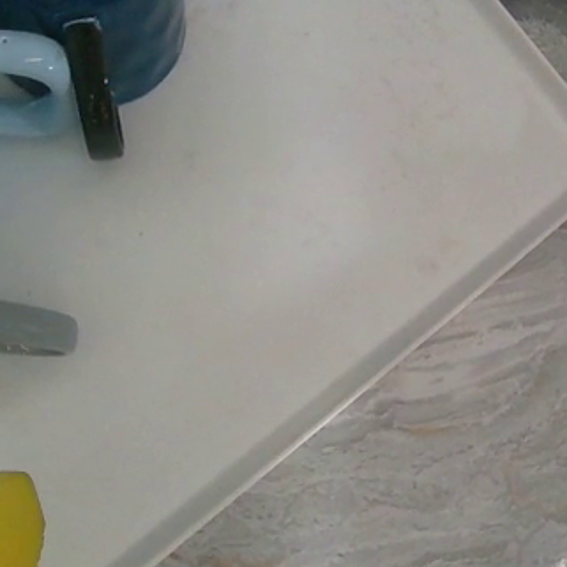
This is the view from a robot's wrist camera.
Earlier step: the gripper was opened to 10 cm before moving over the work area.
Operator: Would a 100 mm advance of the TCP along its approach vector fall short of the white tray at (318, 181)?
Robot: yes
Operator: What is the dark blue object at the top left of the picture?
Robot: It looks like a mug, only partly in view.
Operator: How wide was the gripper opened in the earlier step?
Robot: It was opened to 10 cm.
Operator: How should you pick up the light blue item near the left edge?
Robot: Grip its curved handle gently and lift it slowly, taking care not to knock the things right beside it.
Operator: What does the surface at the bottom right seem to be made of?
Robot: It seems to be stone, or a stone-look material, with grey and beige marbled veins.
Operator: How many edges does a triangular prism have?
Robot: Nine edges
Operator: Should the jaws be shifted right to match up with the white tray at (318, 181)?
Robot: no
